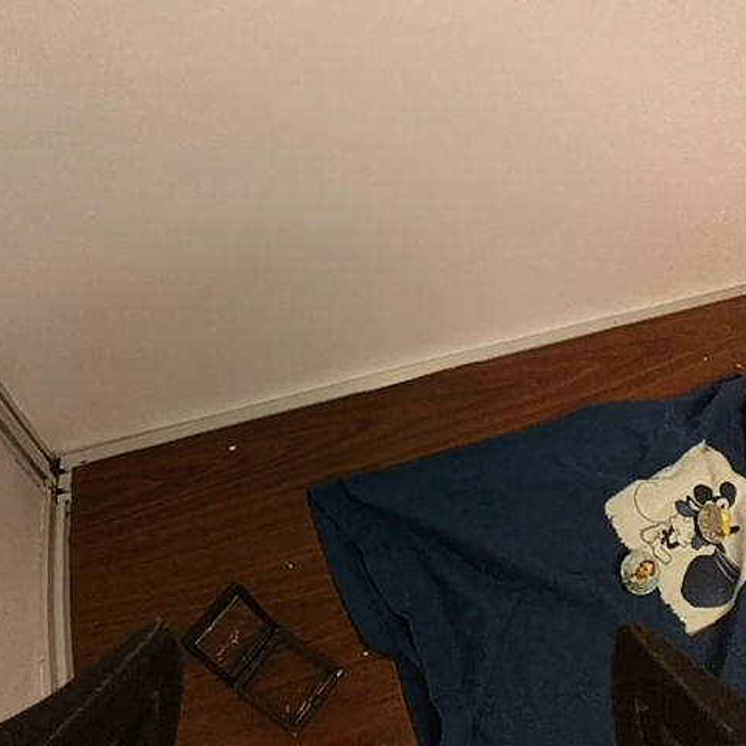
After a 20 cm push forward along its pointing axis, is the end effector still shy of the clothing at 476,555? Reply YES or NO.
YES
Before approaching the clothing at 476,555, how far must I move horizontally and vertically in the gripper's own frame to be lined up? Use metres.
It's 0.073 m right and 0.237 m down in the gripper's frame.
